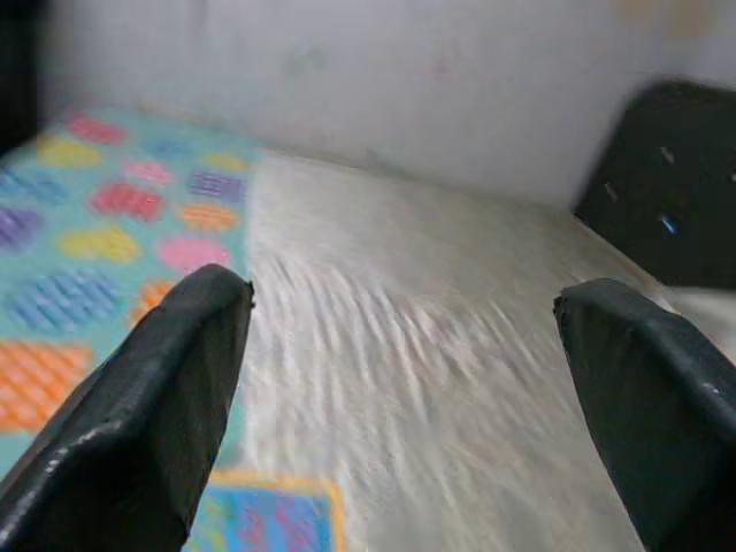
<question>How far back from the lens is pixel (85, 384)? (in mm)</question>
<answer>From the viewpoint of this photo, pixel (85, 384) is 61 mm away.</answer>
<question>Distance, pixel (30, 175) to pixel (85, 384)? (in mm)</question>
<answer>The Euclidean distance from pixel (30, 175) to pixel (85, 384) measures 990 mm.</answer>
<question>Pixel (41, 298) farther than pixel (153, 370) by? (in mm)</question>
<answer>Pixel (41, 298) is more remote from the camera than pixel (153, 370) by 540 mm.</answer>
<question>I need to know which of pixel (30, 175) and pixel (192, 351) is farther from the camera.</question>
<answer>When pixel (30, 175) and pixel (192, 351) are compared by camera distance, the farther is pixel (30, 175).</answer>
